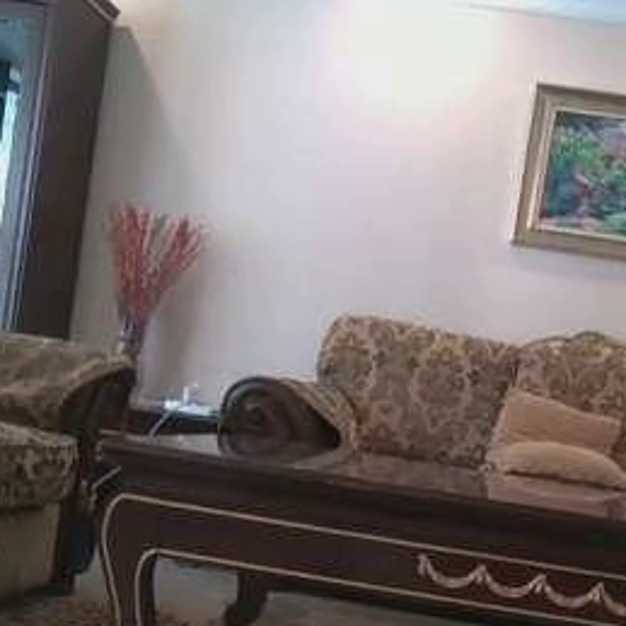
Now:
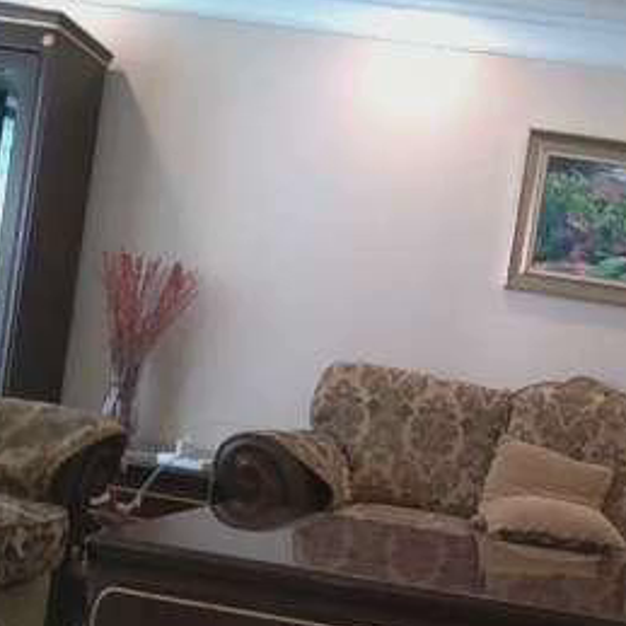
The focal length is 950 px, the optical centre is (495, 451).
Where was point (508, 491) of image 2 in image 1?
[517, 439]
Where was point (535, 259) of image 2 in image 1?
[542, 215]
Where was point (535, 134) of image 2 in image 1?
[542, 89]
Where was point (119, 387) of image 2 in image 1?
[126, 342]
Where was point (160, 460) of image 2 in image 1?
[168, 407]
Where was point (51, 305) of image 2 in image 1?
[57, 261]
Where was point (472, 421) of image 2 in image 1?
[479, 374]
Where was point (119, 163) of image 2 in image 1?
[125, 120]
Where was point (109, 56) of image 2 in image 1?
[115, 11]
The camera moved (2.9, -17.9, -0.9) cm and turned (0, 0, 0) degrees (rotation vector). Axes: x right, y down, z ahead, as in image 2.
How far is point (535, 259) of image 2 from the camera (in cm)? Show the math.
In image 1: (542, 215)
Lens distortion: small
Without the rotation = (542, 215) rotated by (0, 0, 0) degrees = (542, 215)
Shift in y = 215 - 259 = -44 px
Pixels from centre = 215 - 451 = -236 px
Depth = (focal length × move down - pixels from centre × move ahead) / shift = (950 × (-17.9) - (-236) × (-0.9)) / (-44) = (-17005 - 212.4) / (-44) = -17217.4 / (-44) = 391.3 cm
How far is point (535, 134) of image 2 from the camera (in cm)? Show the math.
In image 1: (542, 89)
Lens distortion: small
Without the rotation = (542, 89) rotated by (0, 0, 0) degrees = (542, 89)
Shift in y = 89 - 134 = -45 px
Pixels from centre = 89 - 451 = -362 px
Depth = (focal length × move down - pixels from centre × move ahead) / shift = (950 × (-17.9) - (-362) × (-0.9)) / (-45) = (-17005 - 325.8) / (-45) = -17330.8 / (-45) = 385.1 cm
